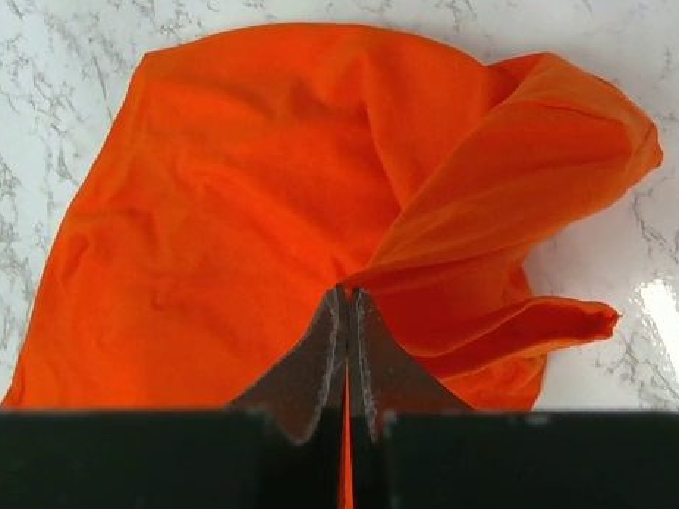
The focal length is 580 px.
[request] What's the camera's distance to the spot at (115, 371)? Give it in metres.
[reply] Depth: 0.497 metres.
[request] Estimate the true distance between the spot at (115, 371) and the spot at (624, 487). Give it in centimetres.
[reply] roughly 51.6 centimetres
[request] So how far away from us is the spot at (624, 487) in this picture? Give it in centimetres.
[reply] Its depth is about 3.2 centimetres.
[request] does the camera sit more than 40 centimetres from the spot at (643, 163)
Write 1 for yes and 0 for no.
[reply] 0
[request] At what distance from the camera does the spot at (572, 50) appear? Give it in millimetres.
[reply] It's 347 millimetres away.
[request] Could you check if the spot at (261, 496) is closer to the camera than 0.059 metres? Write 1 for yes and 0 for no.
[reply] 1
